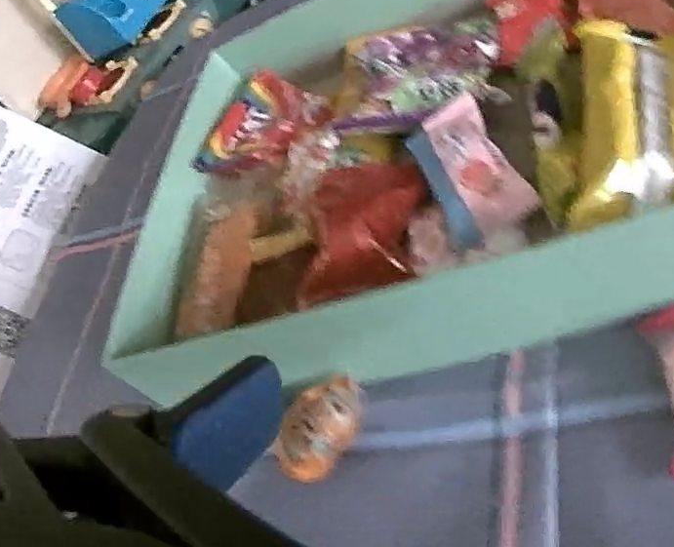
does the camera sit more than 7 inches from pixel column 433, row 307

yes

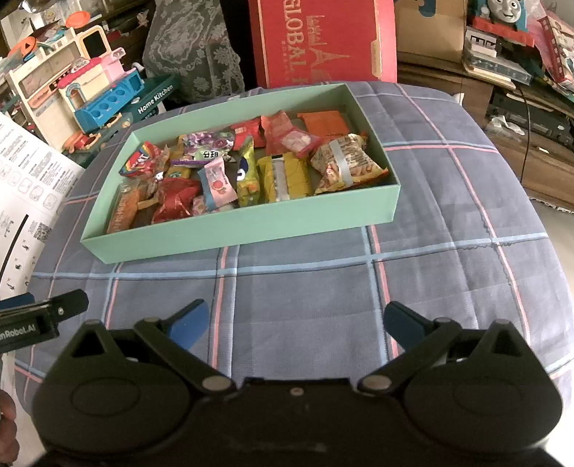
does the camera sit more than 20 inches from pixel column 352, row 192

no

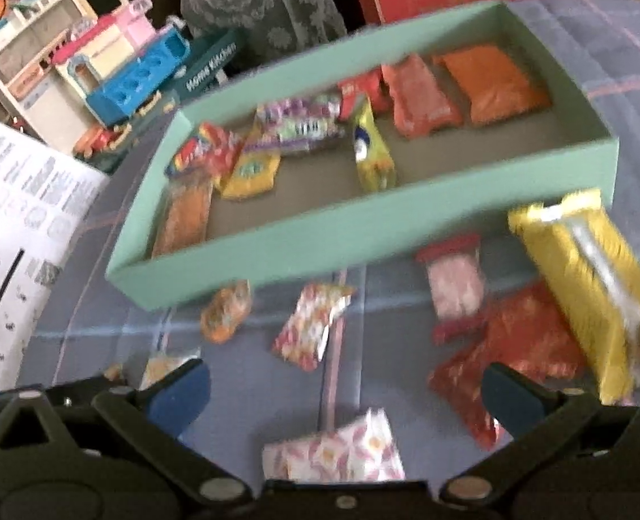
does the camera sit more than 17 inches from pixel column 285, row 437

no

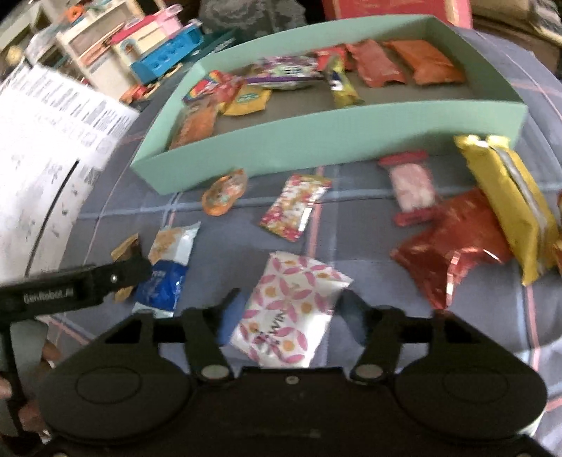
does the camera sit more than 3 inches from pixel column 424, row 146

yes

